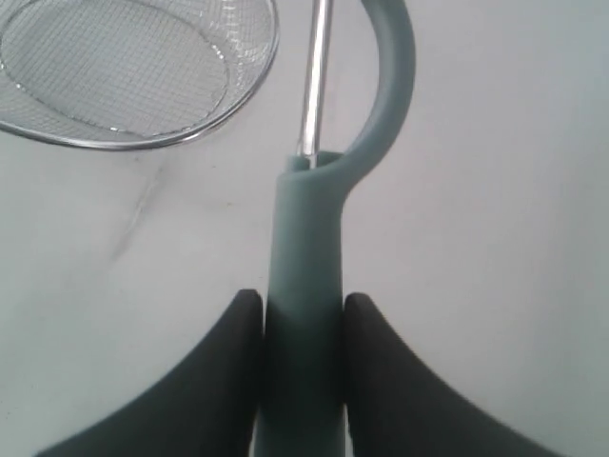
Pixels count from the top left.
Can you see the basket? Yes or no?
yes
